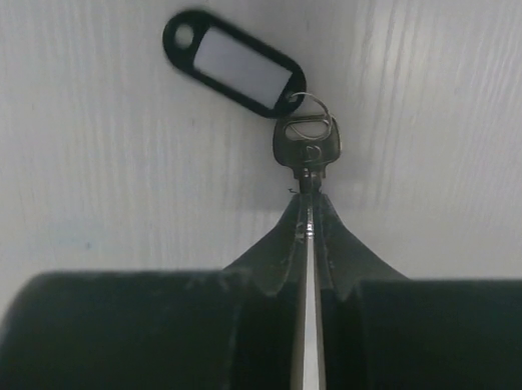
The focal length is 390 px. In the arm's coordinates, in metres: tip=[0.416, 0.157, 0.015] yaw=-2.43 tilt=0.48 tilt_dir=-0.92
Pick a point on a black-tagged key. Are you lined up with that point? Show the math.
Black-tagged key: at (309, 143)
Spot straight below the gripper: (310, 198)
Gap right in the image: about 0.000 m
Gap up in the image: about 0.025 m
Image right, in the arm's axes = (cos(yaw), sin(yaw)) = (cos(-2.43), sin(-2.43)) = (-0.757, -0.653)
Image up, in the arm's axes = (-sin(yaw), cos(yaw)) = (0.653, -0.757)
Move = gap right * image right + gap up * image up = 0.000 * (-0.757, -0.653) + 0.025 * (0.653, -0.757) = (0.016, -0.019) m
Target = tip + move = (0.416, 0.157) + (0.016, -0.019) = (0.432, 0.138) m
Length of the move = sqrt(0.016^2 + (-0.019)^2) = 0.025 m
Lined up (within 0.02 m)? 0.025 >= 0.02, so no
